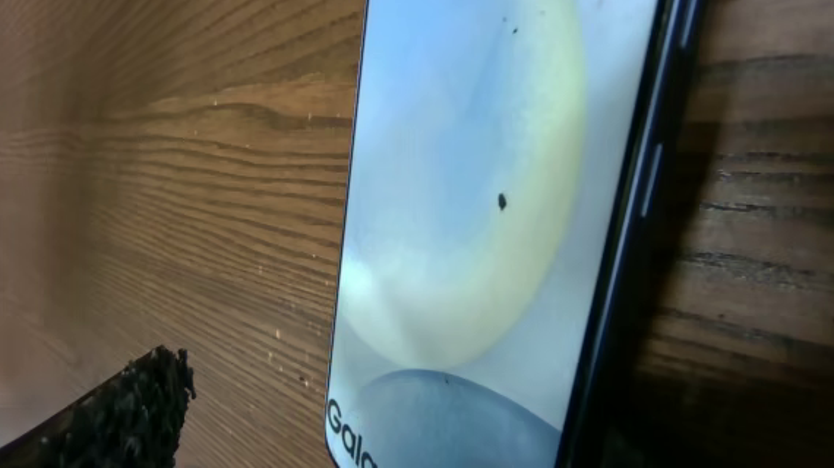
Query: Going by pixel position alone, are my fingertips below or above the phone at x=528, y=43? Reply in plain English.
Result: In the photo, the fingertips are below the phone at x=528, y=43.
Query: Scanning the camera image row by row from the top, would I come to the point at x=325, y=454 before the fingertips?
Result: No.
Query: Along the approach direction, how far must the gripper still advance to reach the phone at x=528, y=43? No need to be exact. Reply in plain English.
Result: Moving straight along its axis, the tool tip reaches the level of the phone at x=528, y=43 after 0.02 meters.
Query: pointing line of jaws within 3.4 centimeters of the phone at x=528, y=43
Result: no
